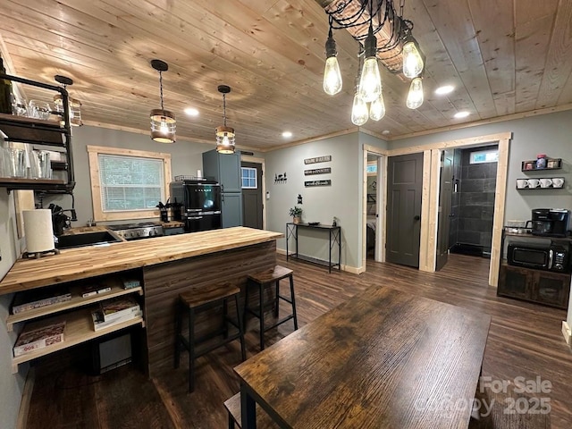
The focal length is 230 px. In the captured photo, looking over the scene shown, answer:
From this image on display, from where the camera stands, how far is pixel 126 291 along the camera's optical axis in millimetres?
1658

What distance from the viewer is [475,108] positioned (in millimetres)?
3055

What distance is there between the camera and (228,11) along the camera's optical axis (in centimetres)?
143

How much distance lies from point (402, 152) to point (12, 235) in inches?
201

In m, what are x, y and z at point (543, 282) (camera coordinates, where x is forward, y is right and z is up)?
(2.90, 3.19, -0.85)

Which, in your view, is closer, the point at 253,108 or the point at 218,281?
the point at 218,281

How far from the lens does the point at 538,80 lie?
2.30m

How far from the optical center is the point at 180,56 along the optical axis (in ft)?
6.15

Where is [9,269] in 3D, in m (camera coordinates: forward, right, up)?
(1.38, -1.63, -0.32)

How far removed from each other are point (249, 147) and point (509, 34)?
459 centimetres

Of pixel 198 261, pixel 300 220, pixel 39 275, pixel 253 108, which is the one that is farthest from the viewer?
pixel 300 220

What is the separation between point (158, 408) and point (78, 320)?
0.82 meters

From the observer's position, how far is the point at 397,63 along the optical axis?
1.28 m

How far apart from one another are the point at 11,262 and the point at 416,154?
5144 mm

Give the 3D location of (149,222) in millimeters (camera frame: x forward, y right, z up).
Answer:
(3967, -2306, -144)

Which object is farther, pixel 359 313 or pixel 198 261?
pixel 198 261

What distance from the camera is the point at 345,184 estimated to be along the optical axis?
419cm

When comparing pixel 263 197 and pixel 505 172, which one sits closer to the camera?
pixel 505 172

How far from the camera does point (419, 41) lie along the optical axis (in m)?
1.71

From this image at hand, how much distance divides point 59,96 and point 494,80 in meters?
4.07

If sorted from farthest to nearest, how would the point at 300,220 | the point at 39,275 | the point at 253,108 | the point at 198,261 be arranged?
the point at 300,220
the point at 253,108
the point at 198,261
the point at 39,275

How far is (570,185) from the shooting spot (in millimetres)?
2955

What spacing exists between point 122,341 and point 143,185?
9.42 ft
